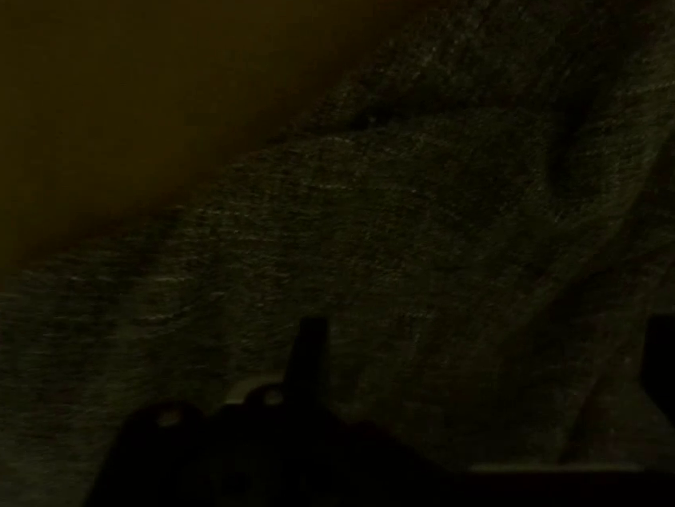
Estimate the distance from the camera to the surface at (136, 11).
I'd estimate 33.6 centimeters.
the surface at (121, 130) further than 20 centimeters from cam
Yes
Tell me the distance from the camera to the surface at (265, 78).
36.8 centimeters, roughly.
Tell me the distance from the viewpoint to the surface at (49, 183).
Somewhere near 37.8 centimeters.
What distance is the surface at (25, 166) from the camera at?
37.0 centimeters.
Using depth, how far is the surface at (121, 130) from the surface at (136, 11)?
Around 7.0 centimeters, point to point.
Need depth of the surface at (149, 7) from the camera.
Around 33.6 centimeters.
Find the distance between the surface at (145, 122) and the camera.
Estimated at 36.9 centimeters.
